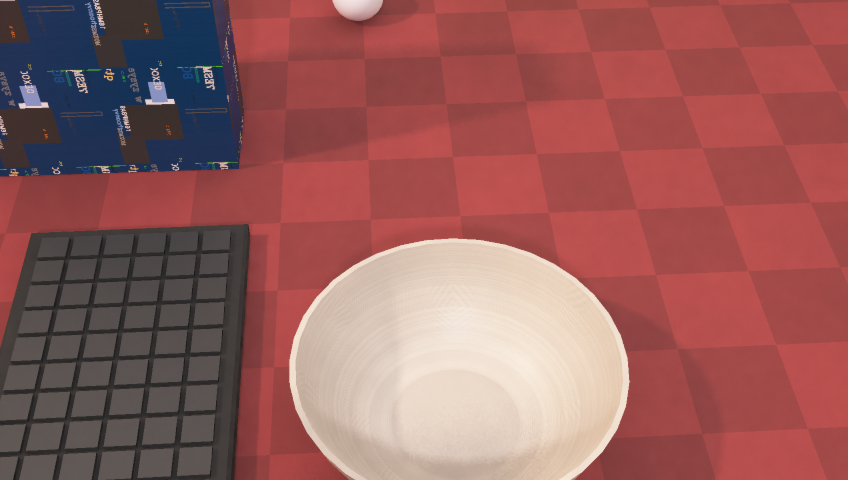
Operator: Along the viewing direction, how far away is the bowl at (458, 367) (centimeters)?
Robot: 58
Operator: Which of the surface at (685, 69) and the surface at (216, 129) is at the front, depth-wise?
Robot: surface at (216, 129)
Operator: How far away does the surface at (274, 321) sit from the point where this was shot (centimeters)?
Robot: 60
Operator: Can you measure the surface at (685, 69) to the bowl at (458, 367) (centimeters)?
Robot: 33
